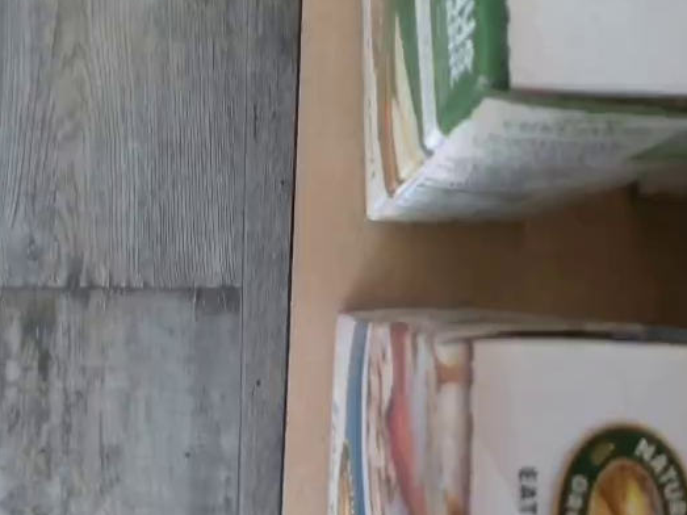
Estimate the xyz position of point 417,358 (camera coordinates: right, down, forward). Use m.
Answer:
(0.013, 0.017, 0.134)

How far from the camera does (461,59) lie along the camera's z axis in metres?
0.13

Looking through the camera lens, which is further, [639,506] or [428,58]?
[428,58]

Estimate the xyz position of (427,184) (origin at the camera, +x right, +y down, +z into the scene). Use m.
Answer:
(0.022, -0.019, 0.205)

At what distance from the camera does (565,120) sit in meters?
0.13

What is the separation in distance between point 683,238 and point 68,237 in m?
0.28

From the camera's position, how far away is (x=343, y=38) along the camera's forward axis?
0.32 m

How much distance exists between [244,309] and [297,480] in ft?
0.35

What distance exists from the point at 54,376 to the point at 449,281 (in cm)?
20.1

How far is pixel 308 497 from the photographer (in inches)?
12.37

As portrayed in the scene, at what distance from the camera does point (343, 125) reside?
0.32m

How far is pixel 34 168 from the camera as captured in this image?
1.308 feet

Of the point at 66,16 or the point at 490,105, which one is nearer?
the point at 490,105

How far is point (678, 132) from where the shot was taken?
0.13 meters

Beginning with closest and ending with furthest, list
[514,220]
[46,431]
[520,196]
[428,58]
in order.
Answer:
[428,58] → [520,196] → [514,220] → [46,431]

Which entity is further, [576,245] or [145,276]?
[145,276]

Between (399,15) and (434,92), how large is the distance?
4.7 cm

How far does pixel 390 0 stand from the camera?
0.21m

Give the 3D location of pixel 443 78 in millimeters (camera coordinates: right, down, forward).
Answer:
(18, -32, 141)

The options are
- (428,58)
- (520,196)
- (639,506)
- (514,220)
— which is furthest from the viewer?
(514,220)

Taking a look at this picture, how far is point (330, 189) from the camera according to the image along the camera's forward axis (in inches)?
12.62

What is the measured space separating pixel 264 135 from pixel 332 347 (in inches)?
5.30

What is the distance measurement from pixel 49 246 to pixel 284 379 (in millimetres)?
131
